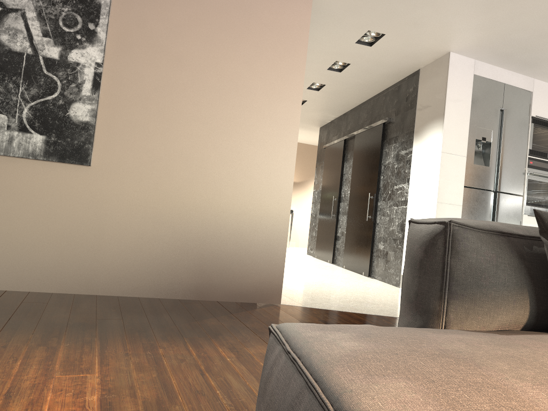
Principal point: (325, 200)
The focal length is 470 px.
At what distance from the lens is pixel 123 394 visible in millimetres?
1570

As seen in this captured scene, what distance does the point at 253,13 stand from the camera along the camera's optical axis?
138 inches

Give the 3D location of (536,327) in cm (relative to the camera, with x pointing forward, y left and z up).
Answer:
(131, -59, -35)

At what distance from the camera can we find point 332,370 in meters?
0.77

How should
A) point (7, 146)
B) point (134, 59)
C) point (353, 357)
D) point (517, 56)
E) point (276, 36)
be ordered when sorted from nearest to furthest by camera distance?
1. point (353, 357)
2. point (7, 146)
3. point (134, 59)
4. point (276, 36)
5. point (517, 56)

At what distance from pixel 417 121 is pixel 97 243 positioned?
11.6 ft

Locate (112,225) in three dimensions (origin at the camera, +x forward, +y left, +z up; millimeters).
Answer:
(3198, 1452, -164)

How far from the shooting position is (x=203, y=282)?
3.36 metres

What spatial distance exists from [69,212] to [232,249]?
1102 mm

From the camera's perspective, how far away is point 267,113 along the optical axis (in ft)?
11.5

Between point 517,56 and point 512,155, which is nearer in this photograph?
point 517,56

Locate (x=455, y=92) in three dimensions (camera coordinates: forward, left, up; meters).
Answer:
(4.81, -1.32, 1.10)

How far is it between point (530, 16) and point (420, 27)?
3.01 ft

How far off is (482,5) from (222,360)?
10.9 feet

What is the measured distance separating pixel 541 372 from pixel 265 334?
6.36 feet

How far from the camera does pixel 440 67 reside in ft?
16.2

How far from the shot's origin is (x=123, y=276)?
321 centimetres

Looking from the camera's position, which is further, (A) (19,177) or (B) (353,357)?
(A) (19,177)

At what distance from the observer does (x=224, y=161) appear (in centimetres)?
342

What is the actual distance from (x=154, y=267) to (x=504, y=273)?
8.55ft

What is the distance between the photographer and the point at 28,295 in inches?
115

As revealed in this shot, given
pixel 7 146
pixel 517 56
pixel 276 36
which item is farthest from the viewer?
pixel 517 56

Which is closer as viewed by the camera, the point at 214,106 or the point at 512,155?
the point at 214,106
